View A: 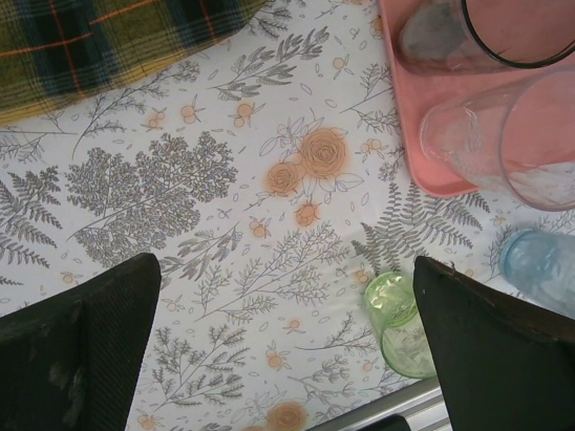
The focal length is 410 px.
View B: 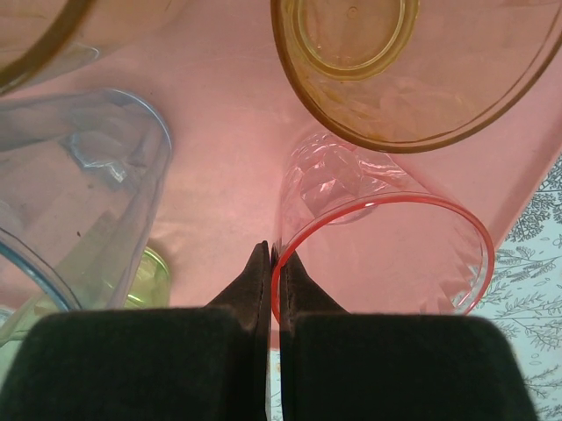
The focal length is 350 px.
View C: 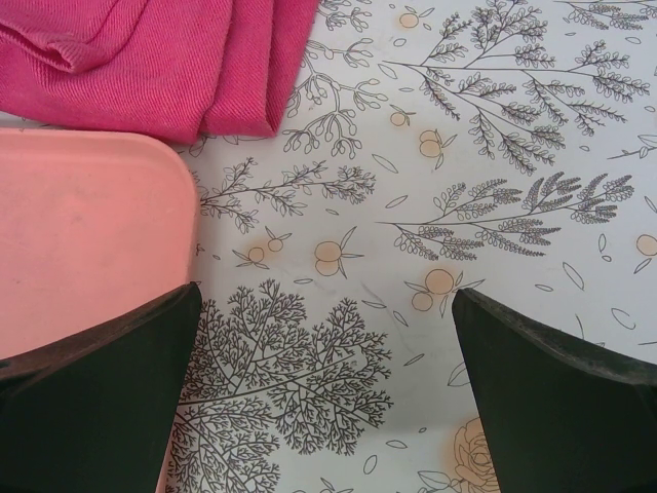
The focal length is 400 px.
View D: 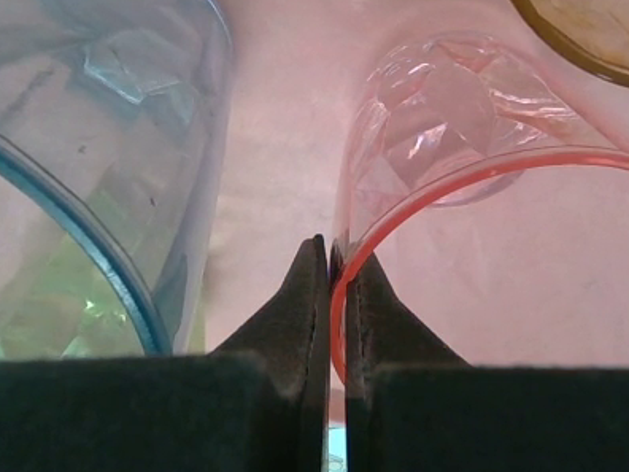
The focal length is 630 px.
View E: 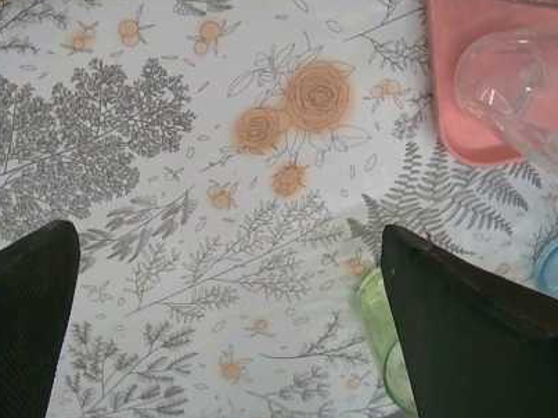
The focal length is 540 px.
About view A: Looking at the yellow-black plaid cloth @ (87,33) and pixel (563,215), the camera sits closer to the yellow-black plaid cloth @ (87,33).
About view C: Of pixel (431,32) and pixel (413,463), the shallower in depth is pixel (413,463).
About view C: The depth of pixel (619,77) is 18.7 cm.
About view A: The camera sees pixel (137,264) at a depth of 13.0 cm.
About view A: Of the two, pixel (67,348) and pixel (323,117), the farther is pixel (323,117).
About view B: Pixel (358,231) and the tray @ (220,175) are 9.7 cm apart.
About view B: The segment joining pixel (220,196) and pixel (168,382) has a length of 18.5 cm.
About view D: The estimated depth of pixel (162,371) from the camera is 3.6 cm.
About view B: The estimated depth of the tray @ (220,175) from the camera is 20.6 cm.
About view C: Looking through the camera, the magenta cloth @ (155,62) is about 17.3 cm away.
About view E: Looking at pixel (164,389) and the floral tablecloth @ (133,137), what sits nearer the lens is the floral tablecloth @ (133,137).
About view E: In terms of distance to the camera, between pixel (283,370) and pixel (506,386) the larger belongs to pixel (283,370).
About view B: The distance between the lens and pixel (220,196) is 21.2 cm.
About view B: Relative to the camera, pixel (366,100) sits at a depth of 18.7 cm.
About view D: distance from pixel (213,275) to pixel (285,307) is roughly 14.7 cm
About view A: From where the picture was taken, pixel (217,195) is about 36.2 cm away.
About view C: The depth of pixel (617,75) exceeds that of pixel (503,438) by 8.0 cm.
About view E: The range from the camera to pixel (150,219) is 34.8 cm.
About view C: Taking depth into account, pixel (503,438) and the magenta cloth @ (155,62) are 19.1 cm apart.
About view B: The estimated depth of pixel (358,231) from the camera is 22.9 cm.
